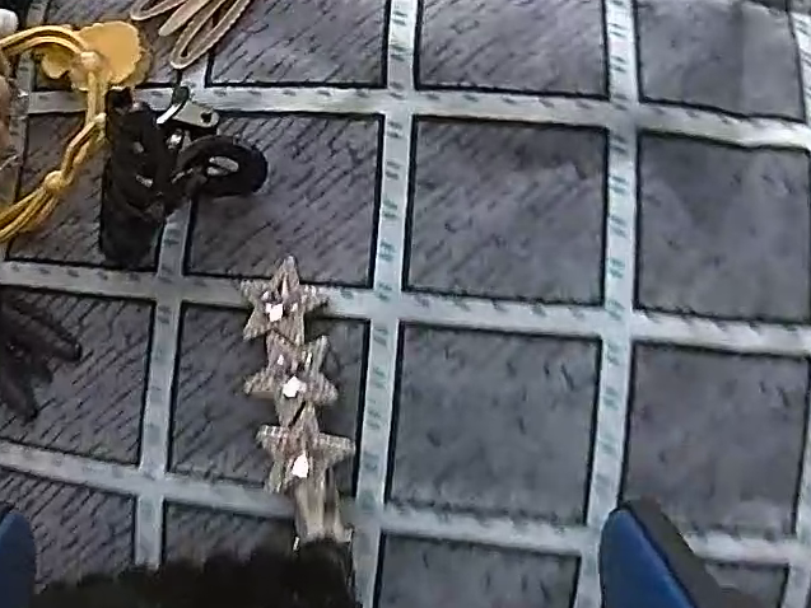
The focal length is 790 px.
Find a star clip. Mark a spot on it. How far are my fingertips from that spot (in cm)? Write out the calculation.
Where the fingertips would meet: pixel (319, 518), depth ≈ 12.9 cm
Star clip: pixel (288, 378), depth ≈ 14.6 cm
Forward = object depth - fingertip depth = 14.6 - 12.9 = 1.7 cm
Right of the fingertips ≈ -0.6 cm
Down from the fingertips ≈ -2.2 cm
Distance = sqrt(forward^2 + right^2 + down^2) = sqrt(1.7^2 + (-0.6)^2 + (-2.2)^2) = 2.8 cm
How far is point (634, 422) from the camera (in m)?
0.134
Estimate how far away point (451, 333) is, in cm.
14.3
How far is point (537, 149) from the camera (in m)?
0.143
